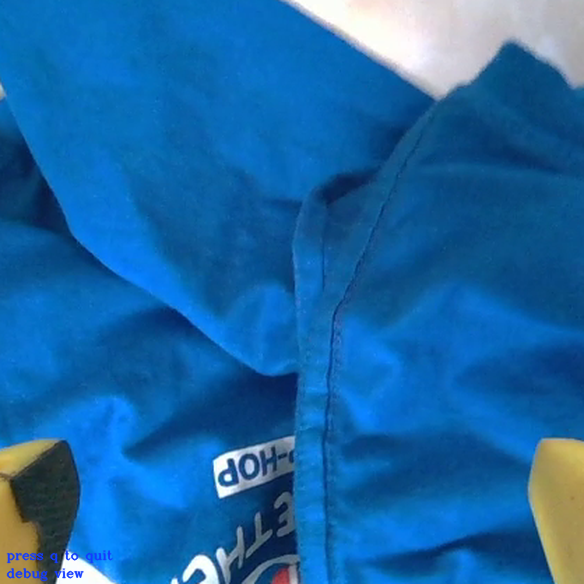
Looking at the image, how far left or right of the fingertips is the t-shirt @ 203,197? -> About 0.036m left, I think.
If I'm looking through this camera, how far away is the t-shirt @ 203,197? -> About 0.203m from the camera.
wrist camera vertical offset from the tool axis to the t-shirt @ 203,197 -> Roughly 0.004m up.
